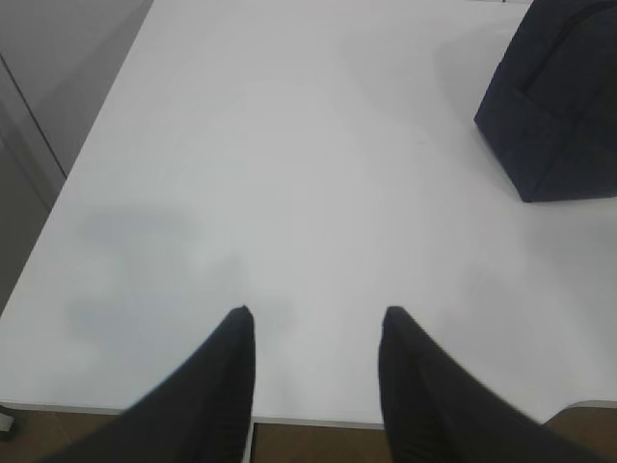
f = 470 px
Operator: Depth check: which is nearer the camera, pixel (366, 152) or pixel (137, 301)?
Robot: It's pixel (137, 301).
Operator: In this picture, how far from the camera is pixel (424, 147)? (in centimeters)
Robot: 43.1 centimeters or so.
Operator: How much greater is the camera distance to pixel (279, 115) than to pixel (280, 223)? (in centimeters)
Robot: Roughly 7.4 centimeters.
